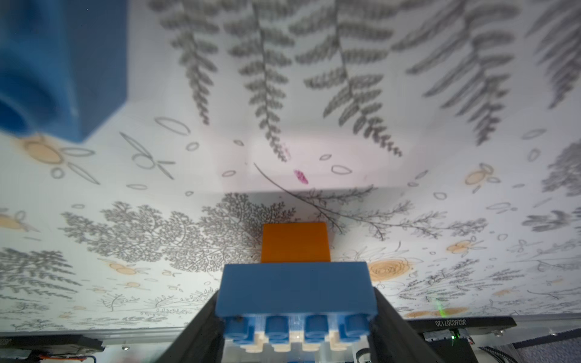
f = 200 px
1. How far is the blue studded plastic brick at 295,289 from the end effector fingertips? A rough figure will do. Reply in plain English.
Straight-line range from the fingertips to the blue studded plastic brick at 295,289: 2 cm.
